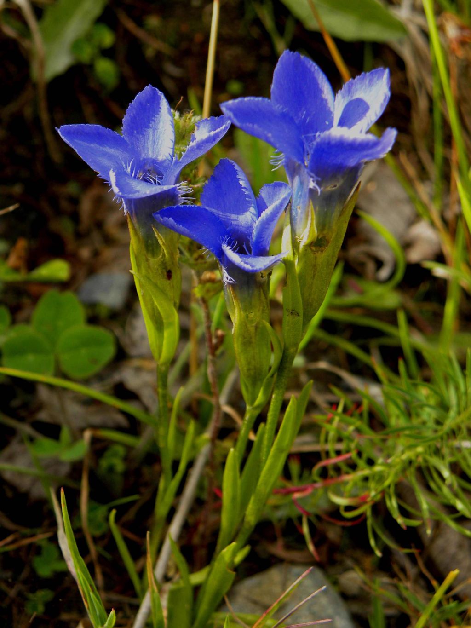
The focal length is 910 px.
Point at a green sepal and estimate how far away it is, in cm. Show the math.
Pixel: (159, 289)
Opposite edges: (152, 227), (166, 363)
Size in pixels = √((166 − 152)² + (363 − 227)²) = 137 px
Actual size ≈ 2.1 cm
Depth = focal length × actual size ÷ size in pixels = 910 × 2.1 ÷ 137 = 13.9 cm
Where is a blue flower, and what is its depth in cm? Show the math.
Pixel: (317, 134)
Opposite edges: (302, 56), (330, 230)
Size in pixels = √((330 − 302)² + (230 − 56)²) = 176 px
Actual size ≈ 2.5 cm
Depth = focal length × actual size ÷ size in pixels = 910 × 2.5 ÷ 176 = 12.9 cm
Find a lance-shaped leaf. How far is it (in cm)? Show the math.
Pixel: (273, 463)
Opposite edges: (238, 546), (309, 382)
Size in pixels = √((309 − 238)² + (546 − 382)²) = 179 px
Actual size ≈ 3.0 cm
Depth = focal length × actual size ÷ size in pixels = 910 × 3.0 ÷ 179 = 15.3 cm
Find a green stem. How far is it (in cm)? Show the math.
Pixel: (164, 421)
Opposite edges: (161, 366), (166, 485)
Size in pixels = √((166 − 161)² + (485 − 366)²) = 119 px
Actual size ≈ 2.1 cm
Depth = focal length × actual size ÷ size in pixels = 910 × 2.1 ÷ 119 = 16.1 cm
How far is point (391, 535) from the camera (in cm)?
19.7
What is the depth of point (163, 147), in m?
0.140
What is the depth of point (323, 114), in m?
0.133
